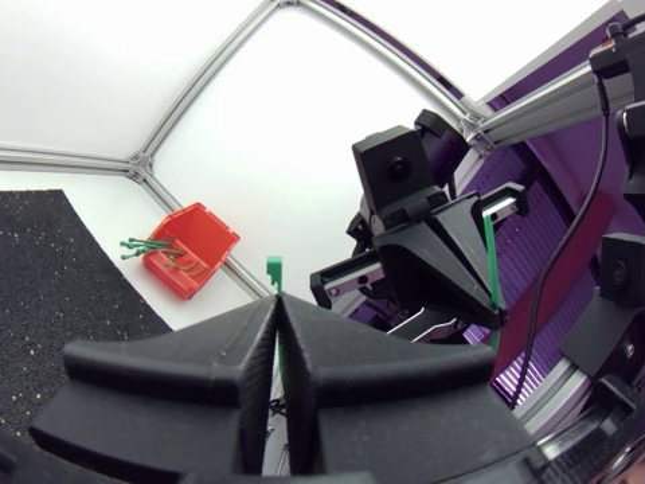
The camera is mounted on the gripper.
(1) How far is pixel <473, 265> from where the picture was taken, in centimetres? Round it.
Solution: In this image, the depth of pixel <473, 265> is roughly 13 cm.
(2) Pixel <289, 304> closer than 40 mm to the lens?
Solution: no
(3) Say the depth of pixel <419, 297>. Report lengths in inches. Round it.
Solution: In camera coordinates, pixel <419, 297> has a depth of 7 in.
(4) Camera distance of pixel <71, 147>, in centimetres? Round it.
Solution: Relative to the camera, pixel <71, 147> sits at a depth of 53 cm.
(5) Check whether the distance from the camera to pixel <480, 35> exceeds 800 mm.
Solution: no
